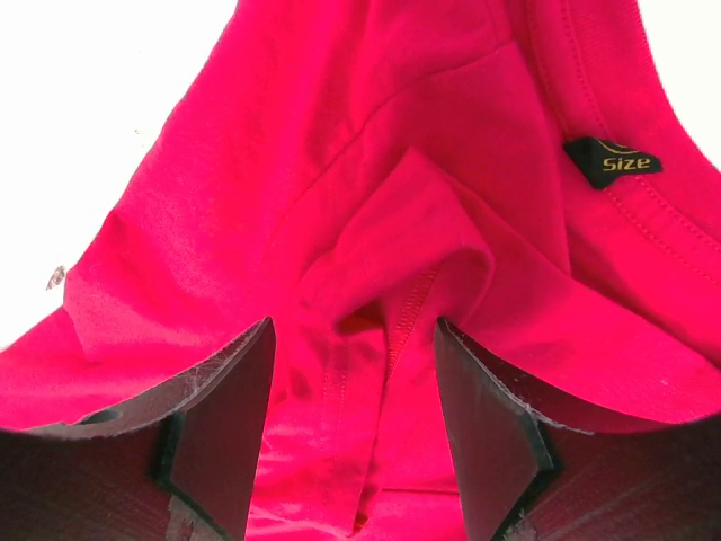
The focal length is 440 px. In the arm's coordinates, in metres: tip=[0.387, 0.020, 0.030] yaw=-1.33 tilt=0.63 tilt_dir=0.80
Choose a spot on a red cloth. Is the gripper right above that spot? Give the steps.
Red cloth: at (358, 177)
Going straight down, the gripper lands at: (353, 332)
Error right in the picture ≈ -0.001 m
Error up in the picture ≈ 0.051 m
Picture right, in the arm's axes = (cos(yaw), sin(yaw)) = (cos(-1.33), sin(-1.33)) = (0.238, -0.971)
Picture up, in the arm's axes = (-sin(yaw), cos(yaw)) = (0.971, 0.238)
Move = error right * picture right + error up * picture up = -0.001 * (0.238, -0.971) + 0.051 * (0.971, 0.238) = (0.049, 0.013) m
New position = tip + move = (0.387, 0.020) + (0.049, 0.013) = (0.436, 0.033) m
Length of the move = sqrt(0.049^2 + 0.013^2) = 0.051 m
Lined up (within 0.02 m)? 0.051 >= 0.02, so no
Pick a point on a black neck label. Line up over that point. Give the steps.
Black neck label: at (602, 160)
Going straight down, the gripper lands at: (353, 332)
Error right in the picture ≈ 0.068 m
Error up in the picture ≈ 0.058 m
Picture right, in the arm's axes = (cos(yaw), sin(yaw)) = (cos(-1.33), sin(-1.33)) = (0.238, -0.971)
Picture up, in the arm's axes = (-sin(yaw), cos(yaw)) = (0.971, 0.238)
Move = error right * picture right + error up * picture up = 0.068 * (0.238, -0.971) + 0.058 * (0.971, 0.238) = (0.073, -0.052) m
New position = tip + move = (0.387, 0.020) + (0.073, -0.052) = (0.460, -0.032) m
Length of the move = sqrt(0.073^2 + (-0.052)^2) = 0.090 m
Lined up already (within 0.02 m)? 0.090 >= 0.02, so no
